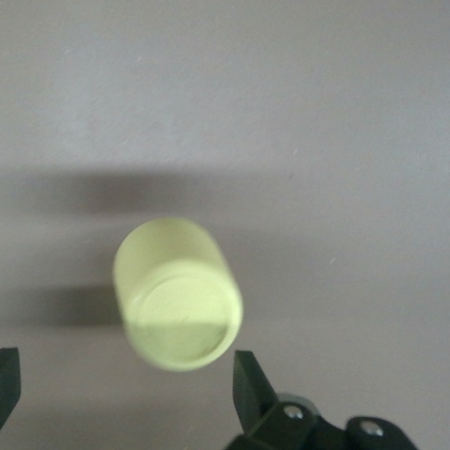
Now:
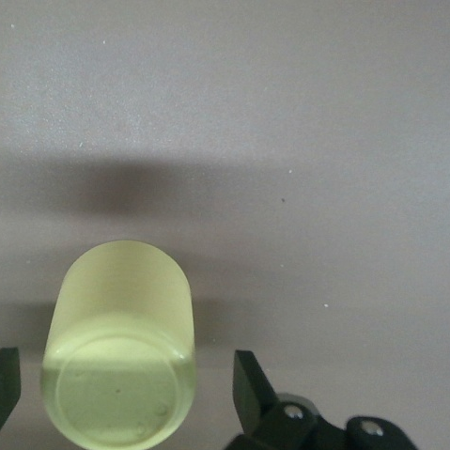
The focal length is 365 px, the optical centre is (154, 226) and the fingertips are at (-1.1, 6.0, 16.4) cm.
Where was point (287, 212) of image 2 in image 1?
[296, 200]
